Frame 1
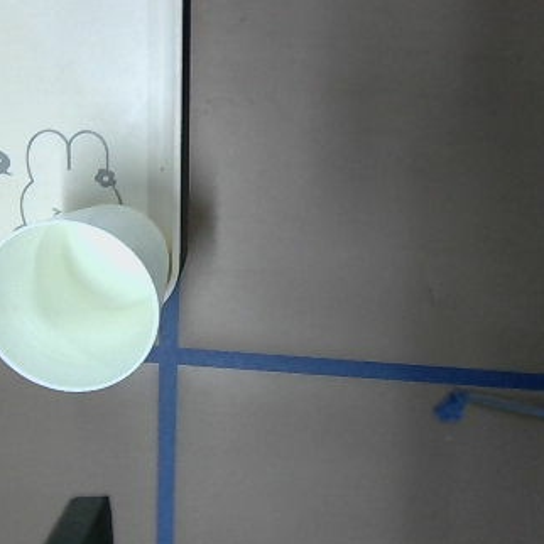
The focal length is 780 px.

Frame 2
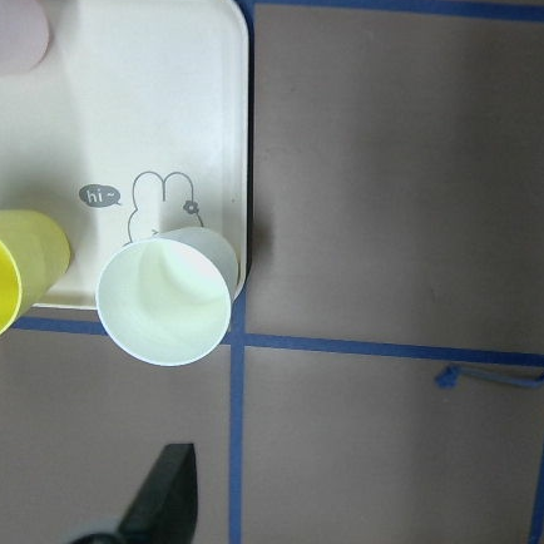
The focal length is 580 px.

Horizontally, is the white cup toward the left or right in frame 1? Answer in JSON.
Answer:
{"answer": "left"}
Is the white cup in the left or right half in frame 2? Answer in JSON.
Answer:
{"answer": "left"}
